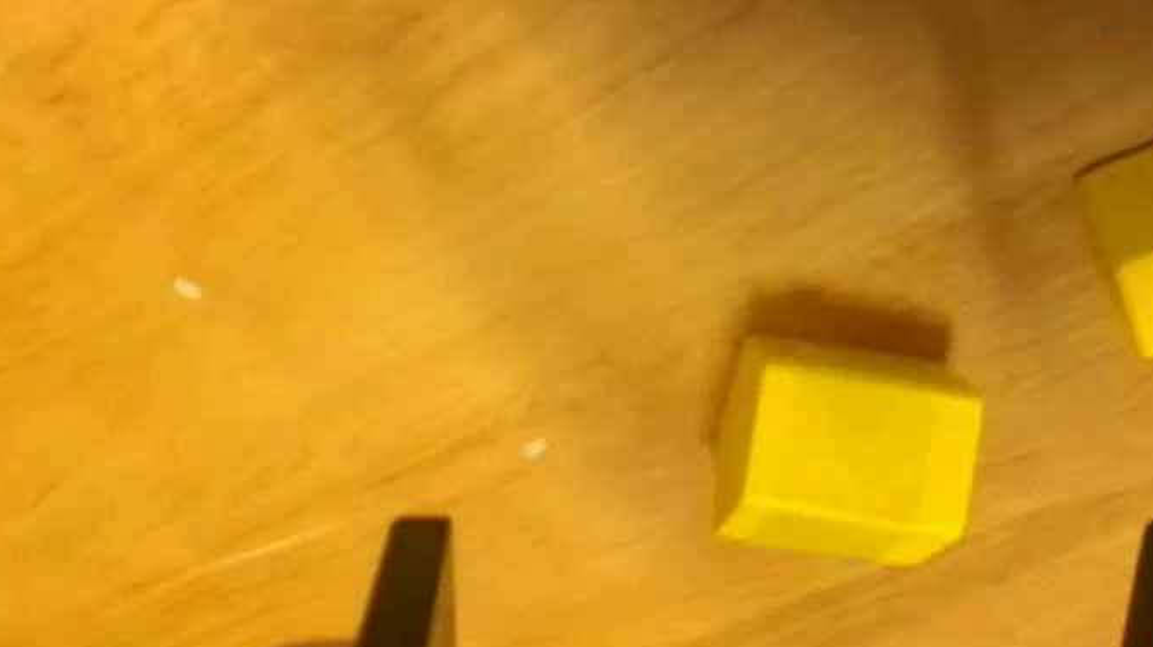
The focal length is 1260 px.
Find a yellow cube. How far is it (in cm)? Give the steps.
Position in the image: (852, 424)
Edge pixels: (720, 435), (972, 472)
Size in pixels = sqrt((972 - 720)^2 + (472 - 435)^2) = 255 px
Real size ≈ 4.5 cm
Depth = focal length * real size / size in pixels = 1260 * 4.5 / 255 = 22.2 cm
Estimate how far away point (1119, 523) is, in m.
0.270
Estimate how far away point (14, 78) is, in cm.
22.2
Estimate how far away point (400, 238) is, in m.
0.237
